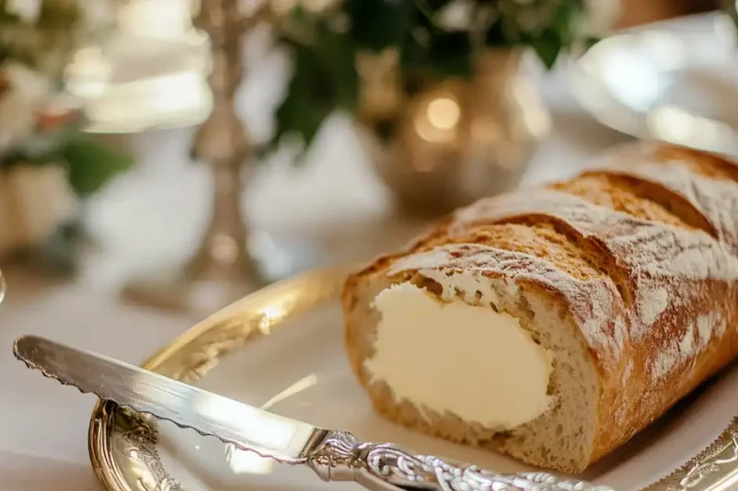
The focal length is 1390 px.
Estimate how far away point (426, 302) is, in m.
0.504
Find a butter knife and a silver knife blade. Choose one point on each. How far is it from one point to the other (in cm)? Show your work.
Butter knife: at (363, 463), depth ~ 44.9 cm
Silver knife blade: at (172, 401), depth ~ 48.4 cm
Gap in the image plane ~ 6.7 cm
Depth gap = 48.4 - 44.9 = 3.5 cm
Straight-line distance = sqrt(gap in the image plane**2 + depth gap**2) = sqrt(6.7**2 + 3.5**2) = 7.6 cm
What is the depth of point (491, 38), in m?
0.665
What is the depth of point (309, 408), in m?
0.533
